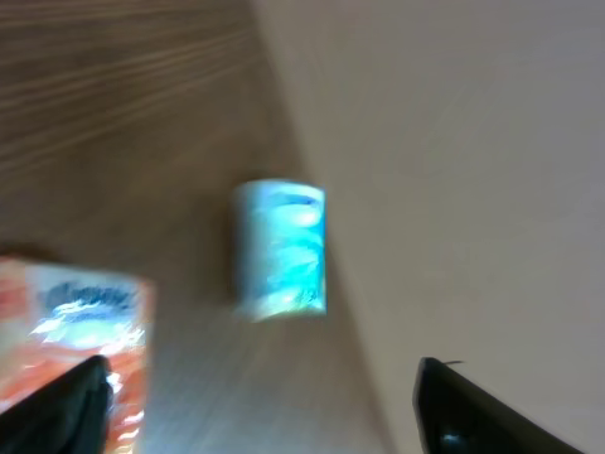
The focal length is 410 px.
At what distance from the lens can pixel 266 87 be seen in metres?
0.301

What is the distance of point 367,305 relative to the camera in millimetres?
405

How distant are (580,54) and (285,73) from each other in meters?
0.194

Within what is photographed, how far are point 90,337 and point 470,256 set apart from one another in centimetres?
30.6

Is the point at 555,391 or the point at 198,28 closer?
the point at 198,28

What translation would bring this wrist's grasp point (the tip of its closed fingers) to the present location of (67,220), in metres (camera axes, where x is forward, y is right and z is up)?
(0.049, -0.077, 0.037)

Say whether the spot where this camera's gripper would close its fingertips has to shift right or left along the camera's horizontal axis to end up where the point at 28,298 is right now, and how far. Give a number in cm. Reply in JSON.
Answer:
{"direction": "left", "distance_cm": 7.1}

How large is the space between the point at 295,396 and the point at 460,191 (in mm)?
198

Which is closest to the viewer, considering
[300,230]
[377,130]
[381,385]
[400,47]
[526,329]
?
[300,230]

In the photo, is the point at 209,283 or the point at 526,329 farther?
the point at 526,329

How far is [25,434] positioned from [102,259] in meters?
0.105

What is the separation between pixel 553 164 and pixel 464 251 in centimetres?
9.2

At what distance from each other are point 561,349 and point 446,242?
0.132m

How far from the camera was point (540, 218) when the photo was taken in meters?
0.319

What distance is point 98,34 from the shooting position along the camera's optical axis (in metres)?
0.166

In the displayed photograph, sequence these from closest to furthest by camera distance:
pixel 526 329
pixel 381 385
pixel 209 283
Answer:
1. pixel 209 283
2. pixel 526 329
3. pixel 381 385

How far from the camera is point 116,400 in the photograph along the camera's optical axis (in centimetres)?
13.3

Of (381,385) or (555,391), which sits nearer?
(555,391)

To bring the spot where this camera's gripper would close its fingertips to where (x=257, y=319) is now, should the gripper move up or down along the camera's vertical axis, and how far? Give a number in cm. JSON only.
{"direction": "down", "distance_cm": 2.3}

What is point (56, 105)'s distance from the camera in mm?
144

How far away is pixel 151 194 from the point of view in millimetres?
183

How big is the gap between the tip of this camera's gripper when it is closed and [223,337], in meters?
0.132

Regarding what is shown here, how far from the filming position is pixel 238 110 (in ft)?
0.861

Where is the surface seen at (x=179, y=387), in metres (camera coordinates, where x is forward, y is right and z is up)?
(0.185, -0.057, -0.075)

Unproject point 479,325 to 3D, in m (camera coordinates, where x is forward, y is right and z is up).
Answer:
(0.378, 0.156, -0.088)

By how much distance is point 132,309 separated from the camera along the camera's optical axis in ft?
0.473

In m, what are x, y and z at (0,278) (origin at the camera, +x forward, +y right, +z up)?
(0.108, -0.086, -0.015)
